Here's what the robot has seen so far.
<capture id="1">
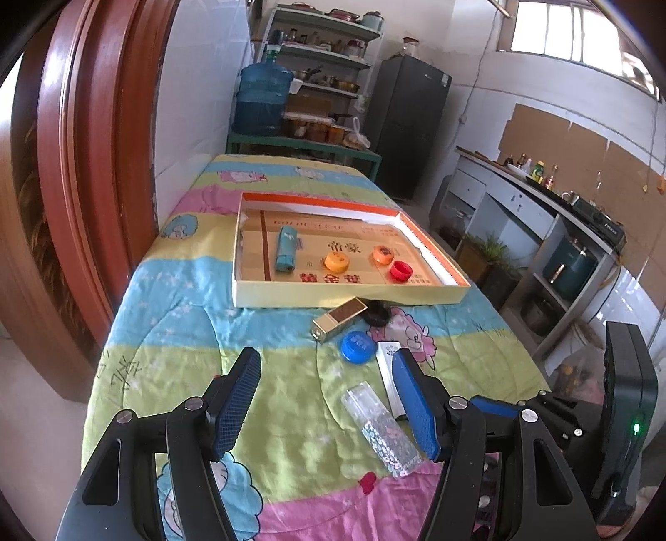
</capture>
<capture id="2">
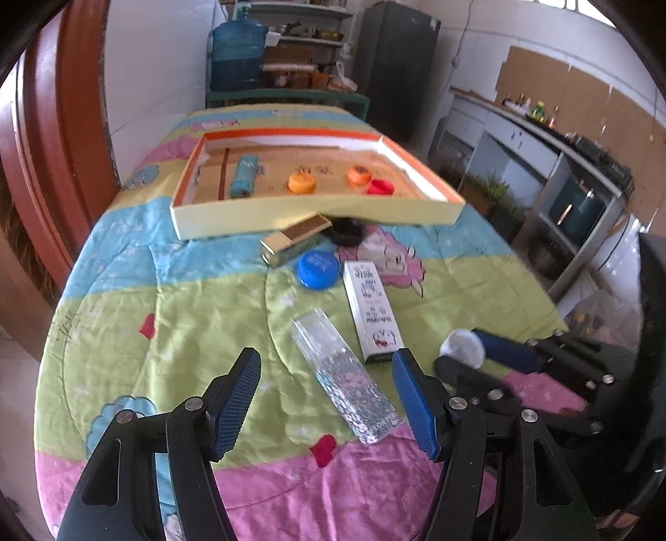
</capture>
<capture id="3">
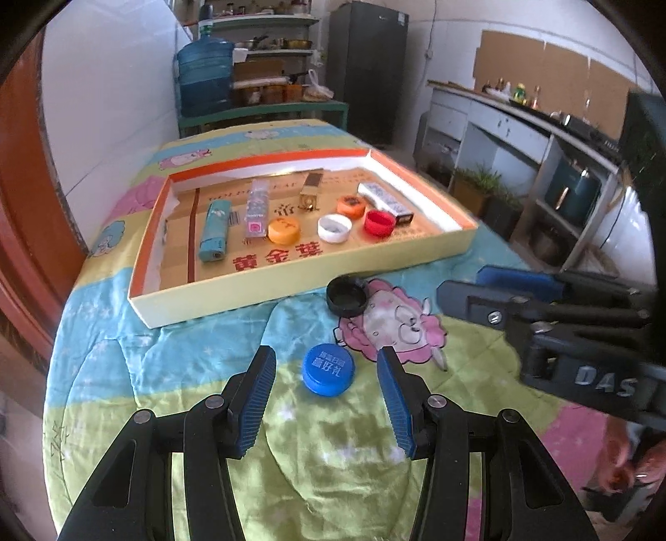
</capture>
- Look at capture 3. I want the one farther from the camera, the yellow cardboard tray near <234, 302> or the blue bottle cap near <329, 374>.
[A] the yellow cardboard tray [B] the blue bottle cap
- [A] the yellow cardboard tray
